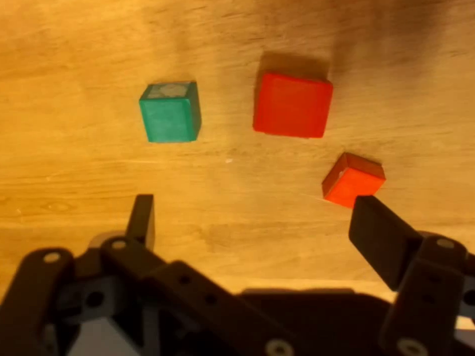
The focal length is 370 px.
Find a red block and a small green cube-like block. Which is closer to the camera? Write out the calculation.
Red block: pixel (295, 98), depth ≈ 20.6 cm
Small green cube-like block: pixel (170, 107), depth ≈ 23.1 cm
Comparison: 20.6 < 23.1
Closer to the camera: red block
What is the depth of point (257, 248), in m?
0.333
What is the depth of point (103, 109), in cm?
27.2
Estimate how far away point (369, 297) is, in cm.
9.5
